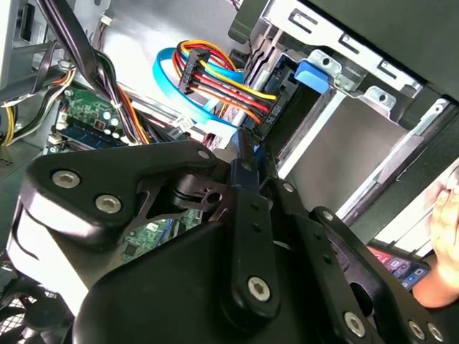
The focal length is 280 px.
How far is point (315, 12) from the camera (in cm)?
11.6
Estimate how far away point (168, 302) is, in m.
0.060
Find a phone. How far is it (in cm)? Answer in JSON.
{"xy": [409, 270], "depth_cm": 41.6}
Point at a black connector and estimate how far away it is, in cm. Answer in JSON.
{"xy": [198, 55], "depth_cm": 14.5}
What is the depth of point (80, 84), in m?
0.292
